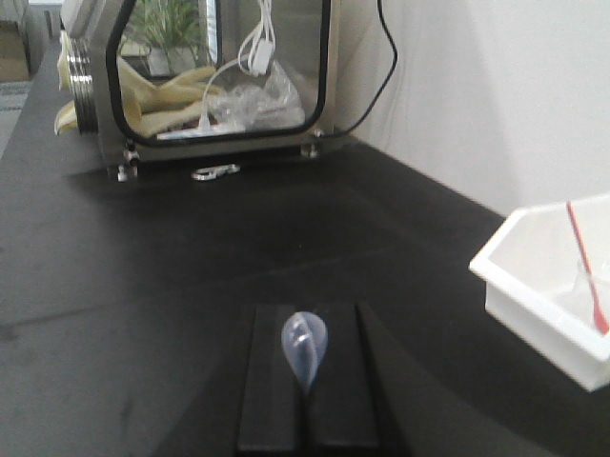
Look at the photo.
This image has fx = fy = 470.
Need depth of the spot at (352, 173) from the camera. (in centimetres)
The depth of the spot at (352, 173) is 93.2 centimetres.
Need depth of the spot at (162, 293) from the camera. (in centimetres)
The depth of the spot at (162, 293) is 53.4 centimetres.
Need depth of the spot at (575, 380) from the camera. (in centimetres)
The depth of the spot at (575, 380) is 42.8 centimetres.
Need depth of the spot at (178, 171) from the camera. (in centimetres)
The depth of the spot at (178, 171) is 90.2 centimetres.
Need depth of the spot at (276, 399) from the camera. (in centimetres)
The depth of the spot at (276, 399) is 8.3 centimetres.
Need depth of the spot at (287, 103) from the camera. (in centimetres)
The depth of the spot at (287, 103) is 97.1 centimetres.
